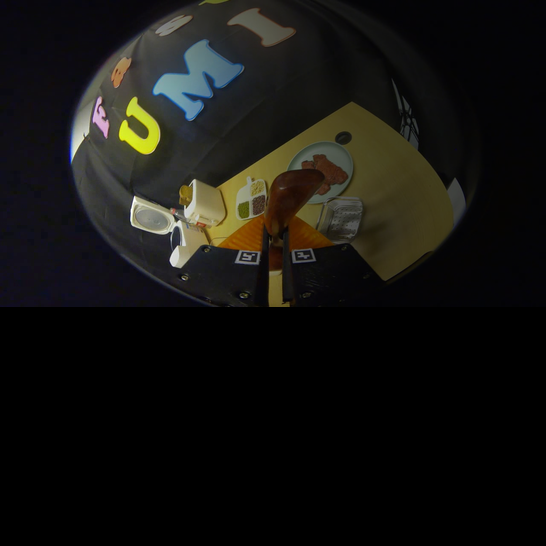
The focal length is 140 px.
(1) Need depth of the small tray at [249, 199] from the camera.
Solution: ~46.6 centimetres.
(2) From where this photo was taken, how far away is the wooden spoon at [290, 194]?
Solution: ~6.9 centimetres.
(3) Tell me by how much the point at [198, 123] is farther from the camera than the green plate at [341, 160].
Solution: ~17.8 centimetres.
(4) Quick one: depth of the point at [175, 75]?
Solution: ~33.7 centimetres.
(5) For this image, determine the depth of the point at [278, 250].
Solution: ~7.7 centimetres.
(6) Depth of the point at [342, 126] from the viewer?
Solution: ~40.4 centimetres.
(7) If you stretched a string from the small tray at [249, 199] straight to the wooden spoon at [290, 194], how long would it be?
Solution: ~43.7 centimetres.
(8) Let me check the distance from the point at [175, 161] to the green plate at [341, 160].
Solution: ~75.8 centimetres.
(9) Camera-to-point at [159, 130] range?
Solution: ~46.8 centimetres.
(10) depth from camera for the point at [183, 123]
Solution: ~48.9 centimetres.
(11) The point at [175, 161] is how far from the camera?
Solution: ~60.1 centimetres.
